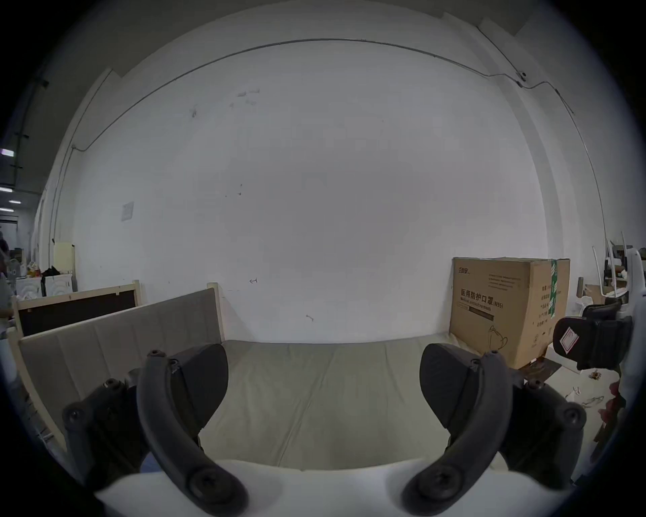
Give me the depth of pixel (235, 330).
About 1097 millimetres.
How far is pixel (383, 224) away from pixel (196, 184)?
About 1268 millimetres.
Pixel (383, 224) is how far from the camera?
About 1062 millimetres.
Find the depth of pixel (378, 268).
About 1068 millimetres.
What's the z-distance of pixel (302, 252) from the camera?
About 1080 millimetres.
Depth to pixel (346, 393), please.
About 602 millimetres.
